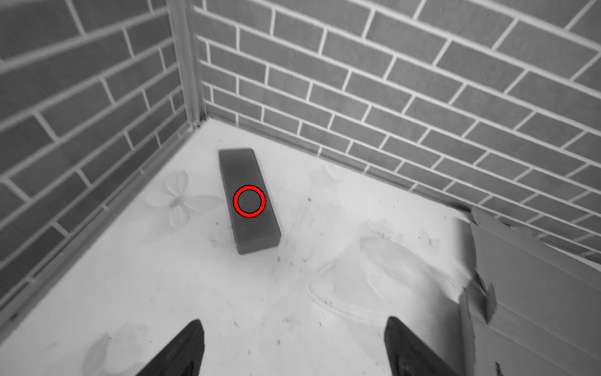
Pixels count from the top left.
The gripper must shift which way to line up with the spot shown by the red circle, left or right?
left
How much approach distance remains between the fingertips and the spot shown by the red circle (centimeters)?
25.6cm
